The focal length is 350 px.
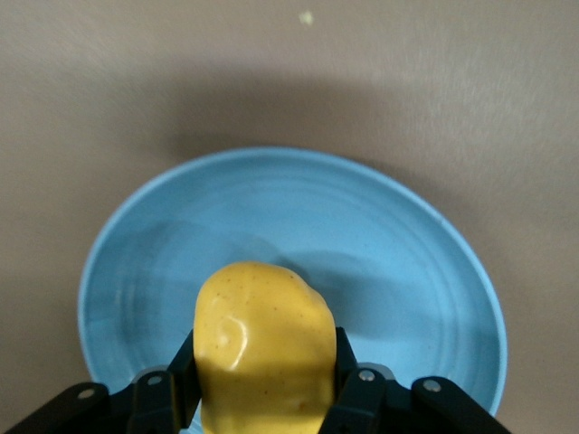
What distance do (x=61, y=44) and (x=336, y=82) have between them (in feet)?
0.426

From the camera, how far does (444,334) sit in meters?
0.168

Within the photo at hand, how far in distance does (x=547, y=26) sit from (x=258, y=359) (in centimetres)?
16.7

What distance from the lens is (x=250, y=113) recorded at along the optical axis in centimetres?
15.9

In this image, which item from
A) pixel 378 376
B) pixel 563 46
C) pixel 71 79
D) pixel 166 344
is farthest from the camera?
pixel 166 344

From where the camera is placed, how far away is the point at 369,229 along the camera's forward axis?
0.163m

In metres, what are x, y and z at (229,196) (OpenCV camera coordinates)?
(-0.030, -0.010, 0.166)

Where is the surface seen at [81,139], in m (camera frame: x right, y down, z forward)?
(-0.106, -0.040, 0.175)

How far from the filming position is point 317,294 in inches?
5.92

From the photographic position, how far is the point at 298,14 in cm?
14.5

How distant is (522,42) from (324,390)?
155 mm

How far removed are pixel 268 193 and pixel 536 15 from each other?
12.7 centimetres

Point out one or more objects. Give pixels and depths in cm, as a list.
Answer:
- light-blue plate (398, 272): 16.6 cm
- small pale crumb (307, 16): 14.5 cm
- yellow potato (263, 347): 12.7 cm

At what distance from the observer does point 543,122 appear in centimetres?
14.3

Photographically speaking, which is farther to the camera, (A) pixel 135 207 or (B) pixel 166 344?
(B) pixel 166 344

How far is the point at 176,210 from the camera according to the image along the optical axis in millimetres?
168

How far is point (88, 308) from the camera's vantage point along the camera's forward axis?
7.06 inches

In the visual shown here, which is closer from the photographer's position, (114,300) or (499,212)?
(499,212)
